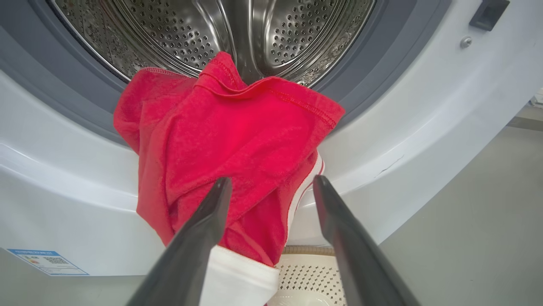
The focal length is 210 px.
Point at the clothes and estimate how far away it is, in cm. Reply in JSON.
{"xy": [237, 140], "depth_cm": 18.0}
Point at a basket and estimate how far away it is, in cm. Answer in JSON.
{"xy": [314, 276], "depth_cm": 37.4}
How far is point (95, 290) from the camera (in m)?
0.365
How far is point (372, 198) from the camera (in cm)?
26.5
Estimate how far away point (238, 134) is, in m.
0.181
